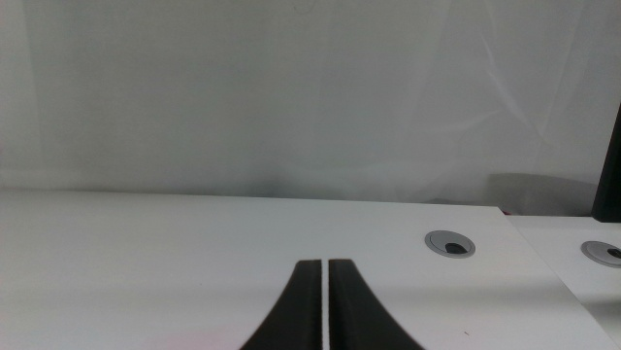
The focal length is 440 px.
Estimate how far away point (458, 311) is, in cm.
41.4
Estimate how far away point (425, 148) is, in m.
0.627
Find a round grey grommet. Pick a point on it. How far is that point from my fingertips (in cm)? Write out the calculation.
Where the fingertips would meet: at (335, 291), depth ≈ 11.9 cm
Round grey grommet: at (449, 243), depth ≈ 52.3 cm
Forward = object depth - fingertip depth = 52.3 - 11.9 = 40.4 cm
Right of the fingertips ≈ 15.8 cm
Down from the fingertips ≈ 5.1 cm
Distance = √(forward² + right² + down²) = √(40.4² + 15.8² + 5.1²) = 43.7 cm
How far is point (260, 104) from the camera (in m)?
0.564
